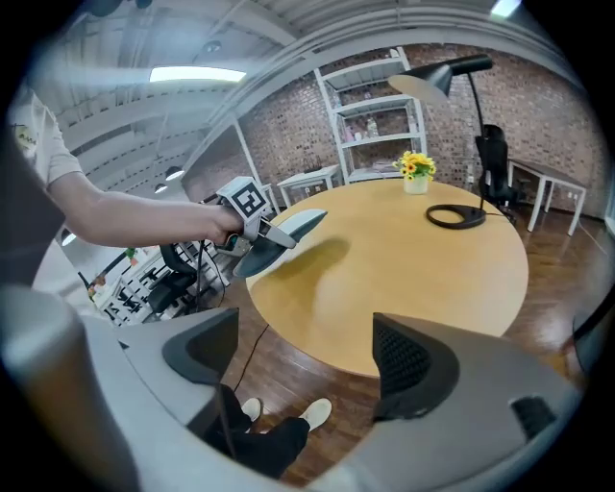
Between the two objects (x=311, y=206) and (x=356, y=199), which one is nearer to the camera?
(x=356, y=199)

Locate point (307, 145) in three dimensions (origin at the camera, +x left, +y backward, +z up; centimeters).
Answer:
(-4.2, -247.8, 188.0)

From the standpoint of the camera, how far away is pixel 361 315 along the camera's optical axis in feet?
0.776

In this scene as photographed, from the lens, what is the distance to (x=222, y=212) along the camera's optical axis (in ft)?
0.839

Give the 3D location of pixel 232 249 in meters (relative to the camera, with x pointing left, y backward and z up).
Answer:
(0.155, -0.290, -0.013)

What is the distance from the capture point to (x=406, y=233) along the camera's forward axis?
0.376m

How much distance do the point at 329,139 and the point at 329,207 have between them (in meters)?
2.266

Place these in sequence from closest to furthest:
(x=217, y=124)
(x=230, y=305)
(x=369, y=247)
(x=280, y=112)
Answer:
(x=369, y=247)
(x=230, y=305)
(x=280, y=112)
(x=217, y=124)

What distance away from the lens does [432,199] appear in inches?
19.06

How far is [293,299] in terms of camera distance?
31.9 cm

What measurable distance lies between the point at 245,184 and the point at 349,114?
98.78 inches

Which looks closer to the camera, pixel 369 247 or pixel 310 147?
pixel 369 247

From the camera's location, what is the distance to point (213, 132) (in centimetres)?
298.2

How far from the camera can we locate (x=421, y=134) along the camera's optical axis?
3.701ft

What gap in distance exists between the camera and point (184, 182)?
5.311 m

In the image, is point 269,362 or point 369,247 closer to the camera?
point 369,247

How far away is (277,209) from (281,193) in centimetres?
74.4

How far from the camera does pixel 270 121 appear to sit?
241.7 centimetres

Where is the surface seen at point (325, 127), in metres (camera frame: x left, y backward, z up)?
(-0.358, -2.129, 2.034)

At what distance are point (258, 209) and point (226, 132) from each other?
4.358 metres

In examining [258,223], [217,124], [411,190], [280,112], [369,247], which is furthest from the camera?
[217,124]

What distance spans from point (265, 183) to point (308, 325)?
3765 millimetres

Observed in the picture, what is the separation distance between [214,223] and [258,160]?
142.07 inches
